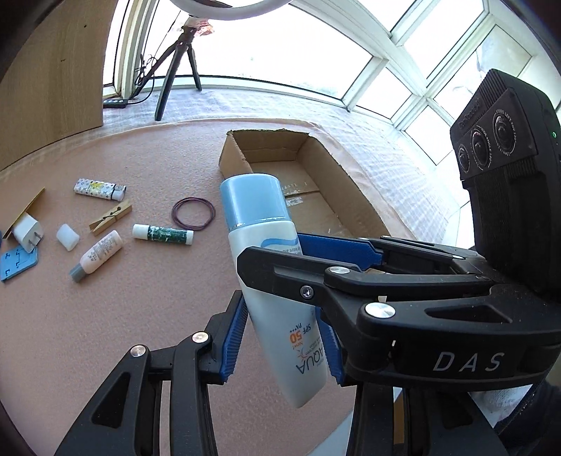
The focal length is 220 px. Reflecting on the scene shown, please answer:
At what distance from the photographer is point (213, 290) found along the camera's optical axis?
211mm

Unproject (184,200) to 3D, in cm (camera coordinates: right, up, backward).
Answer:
(-12.1, 4.8, -24.6)

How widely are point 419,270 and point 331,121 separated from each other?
68.4cm

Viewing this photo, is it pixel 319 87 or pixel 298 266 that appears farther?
pixel 319 87

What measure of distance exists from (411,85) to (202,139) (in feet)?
4.178

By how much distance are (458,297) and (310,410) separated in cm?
20.9

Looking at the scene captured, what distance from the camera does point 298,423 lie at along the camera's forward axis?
0.165 meters

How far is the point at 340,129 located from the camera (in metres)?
0.629

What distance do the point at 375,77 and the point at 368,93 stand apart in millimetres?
195

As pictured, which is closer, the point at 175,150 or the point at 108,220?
the point at 108,220

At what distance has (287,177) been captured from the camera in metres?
0.348

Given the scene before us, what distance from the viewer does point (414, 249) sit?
0.105 m

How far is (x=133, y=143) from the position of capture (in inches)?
10.05

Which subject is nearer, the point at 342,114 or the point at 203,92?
the point at 203,92

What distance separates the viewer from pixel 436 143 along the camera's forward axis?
1134 mm

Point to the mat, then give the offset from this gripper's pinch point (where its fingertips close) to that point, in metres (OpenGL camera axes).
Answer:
(105, 315), offset (-0.169, -0.038, -0.014)

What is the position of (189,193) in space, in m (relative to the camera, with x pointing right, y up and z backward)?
(-0.119, 0.059, -0.257)

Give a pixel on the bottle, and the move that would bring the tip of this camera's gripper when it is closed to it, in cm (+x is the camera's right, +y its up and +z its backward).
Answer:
[276, 313], offset (-0.3, -0.1, 3.0)

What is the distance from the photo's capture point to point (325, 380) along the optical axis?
109mm
